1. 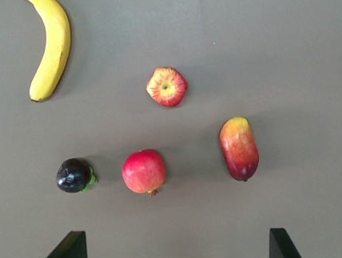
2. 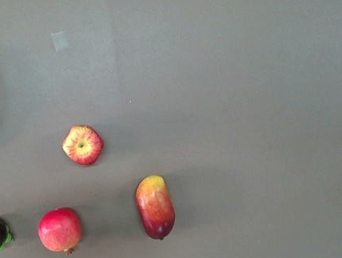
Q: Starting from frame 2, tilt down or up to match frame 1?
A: down
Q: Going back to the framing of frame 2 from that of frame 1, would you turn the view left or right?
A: right
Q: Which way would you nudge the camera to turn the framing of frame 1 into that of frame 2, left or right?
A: right
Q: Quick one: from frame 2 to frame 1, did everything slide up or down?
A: up
